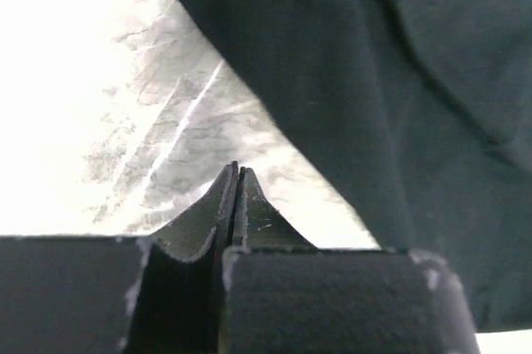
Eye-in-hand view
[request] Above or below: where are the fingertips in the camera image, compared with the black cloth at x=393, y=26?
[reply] below
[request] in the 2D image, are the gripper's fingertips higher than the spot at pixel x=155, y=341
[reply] yes
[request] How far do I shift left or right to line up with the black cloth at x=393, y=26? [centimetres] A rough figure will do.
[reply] right: 6
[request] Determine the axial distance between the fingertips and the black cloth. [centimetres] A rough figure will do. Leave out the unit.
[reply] 5
